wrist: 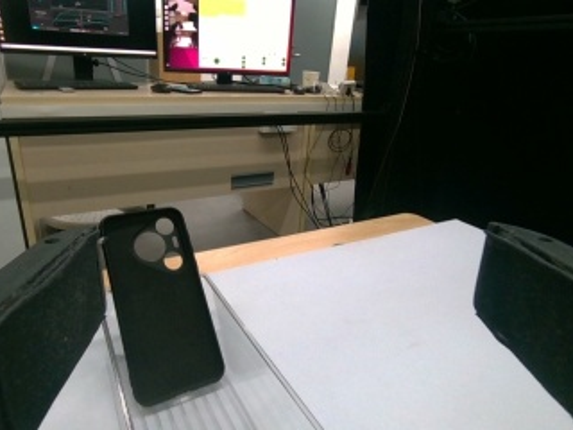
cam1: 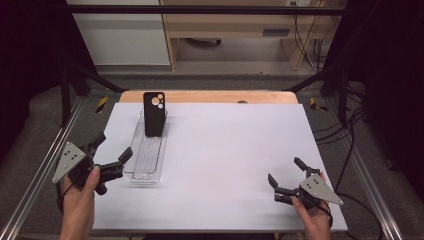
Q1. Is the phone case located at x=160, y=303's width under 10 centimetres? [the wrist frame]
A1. yes

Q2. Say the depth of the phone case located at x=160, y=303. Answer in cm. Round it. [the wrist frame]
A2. 34 centimetres

